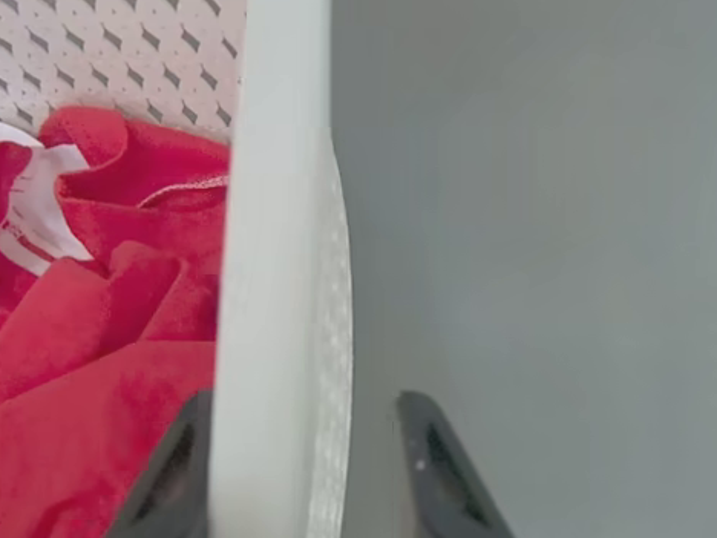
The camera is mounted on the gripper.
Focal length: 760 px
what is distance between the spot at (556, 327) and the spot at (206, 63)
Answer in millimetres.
111mm
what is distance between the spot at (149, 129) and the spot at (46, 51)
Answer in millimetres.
35mm
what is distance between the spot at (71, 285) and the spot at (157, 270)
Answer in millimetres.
20mm
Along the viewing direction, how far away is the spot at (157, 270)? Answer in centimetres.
17cm
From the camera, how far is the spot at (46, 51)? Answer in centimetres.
21cm
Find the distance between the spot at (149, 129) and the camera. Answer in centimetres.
21cm
